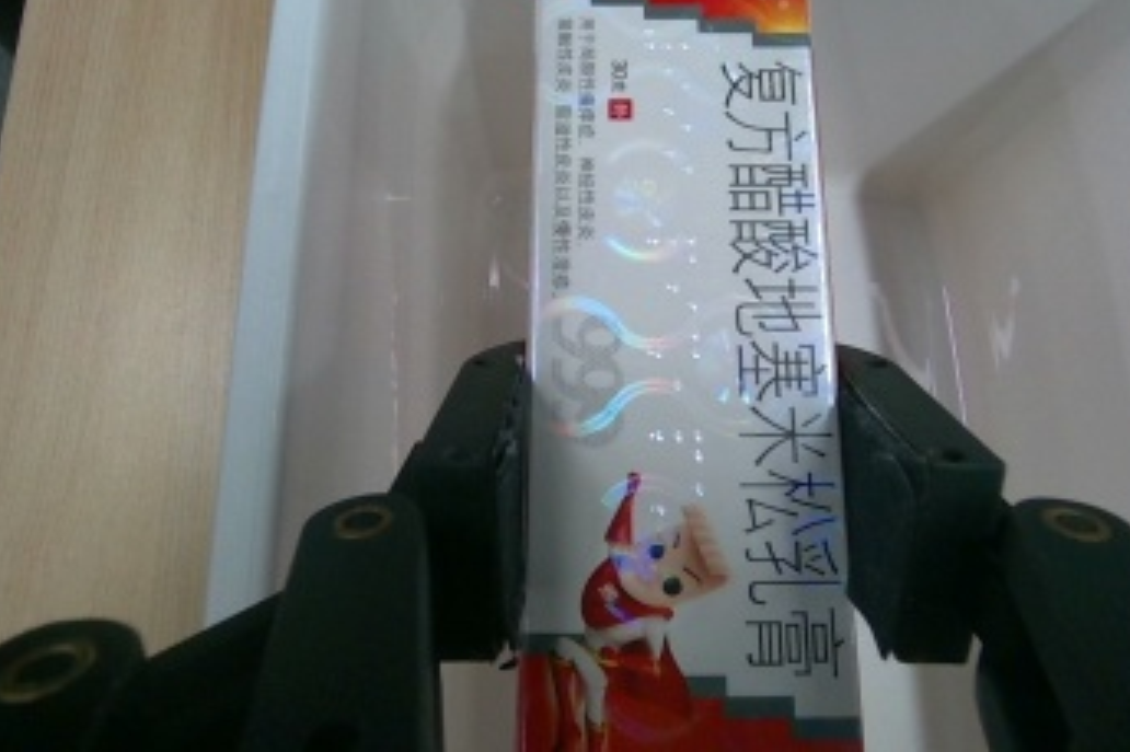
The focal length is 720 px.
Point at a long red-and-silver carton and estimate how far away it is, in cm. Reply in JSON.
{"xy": [681, 343], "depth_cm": 9.0}
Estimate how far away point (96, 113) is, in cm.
22.8
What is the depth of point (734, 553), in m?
0.083
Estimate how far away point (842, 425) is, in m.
0.087
